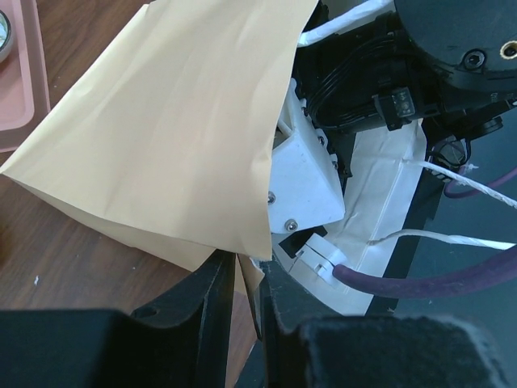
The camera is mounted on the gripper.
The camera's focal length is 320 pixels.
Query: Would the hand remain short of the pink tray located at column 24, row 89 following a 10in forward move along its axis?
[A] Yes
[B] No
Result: [B] No
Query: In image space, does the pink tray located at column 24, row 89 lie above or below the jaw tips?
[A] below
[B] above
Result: [B] above
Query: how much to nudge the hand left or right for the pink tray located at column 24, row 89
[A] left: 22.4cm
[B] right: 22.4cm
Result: [A] left: 22.4cm
